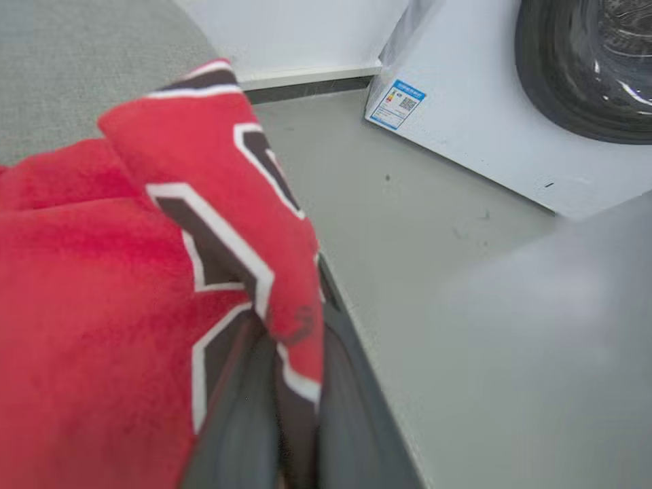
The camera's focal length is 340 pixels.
Q1. At what distance from the camera does the surface at 195,53 appear? Round it.
A1. 9 inches

Q2. quick check: the surface at 142,75 or the surface at 0,153 closer to cam?
A2. the surface at 0,153

Q3. Given the surface at 68,129 and the surface at 88,54, return the one closer to the camera.
A3. the surface at 68,129

Q4. how far away is the surface at 60,56 from the camera in this shot
Round it.
A4. 7 inches

Q5. What's the length of the vector from the surface at 60,56 to the surface at 68,129? Round it.
A5. 2 inches

Q6. Depth reading at the surface at 103,95? Round it.
A6. 7 inches

